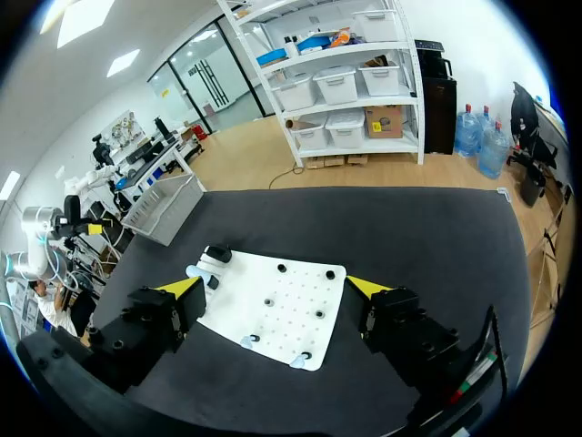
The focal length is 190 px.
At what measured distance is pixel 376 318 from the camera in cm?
6.3

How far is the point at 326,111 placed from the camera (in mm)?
1597

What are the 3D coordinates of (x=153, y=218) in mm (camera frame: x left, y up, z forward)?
(513, -26, 660)

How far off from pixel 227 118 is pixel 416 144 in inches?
148.32

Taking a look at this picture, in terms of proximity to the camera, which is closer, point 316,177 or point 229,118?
point 316,177

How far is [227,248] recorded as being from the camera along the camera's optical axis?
14.34 inches

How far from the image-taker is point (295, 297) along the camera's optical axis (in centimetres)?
26.4

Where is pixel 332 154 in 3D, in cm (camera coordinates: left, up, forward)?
(-46.0, 51.0, 159.2)

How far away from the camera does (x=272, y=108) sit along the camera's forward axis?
3.344 m

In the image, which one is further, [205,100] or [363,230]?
[205,100]

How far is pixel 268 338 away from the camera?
23.1 centimetres

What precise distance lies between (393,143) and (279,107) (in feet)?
3.269

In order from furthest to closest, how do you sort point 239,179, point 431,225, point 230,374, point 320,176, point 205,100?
1. point 205,100
2. point 239,179
3. point 320,176
4. point 431,225
5. point 230,374

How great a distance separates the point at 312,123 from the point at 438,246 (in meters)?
1.573

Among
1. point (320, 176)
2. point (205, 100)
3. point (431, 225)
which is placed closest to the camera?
point (431, 225)

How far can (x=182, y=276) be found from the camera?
1.273ft

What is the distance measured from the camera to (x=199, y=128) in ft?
13.164

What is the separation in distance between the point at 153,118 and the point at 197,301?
5.401 meters

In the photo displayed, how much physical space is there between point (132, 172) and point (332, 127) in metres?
2.113

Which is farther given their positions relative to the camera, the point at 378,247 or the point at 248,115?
the point at 248,115

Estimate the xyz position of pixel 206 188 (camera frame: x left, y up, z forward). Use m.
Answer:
(0.946, 0.318, 2.364)

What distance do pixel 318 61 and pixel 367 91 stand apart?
555 mm

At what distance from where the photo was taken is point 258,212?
0.432 m
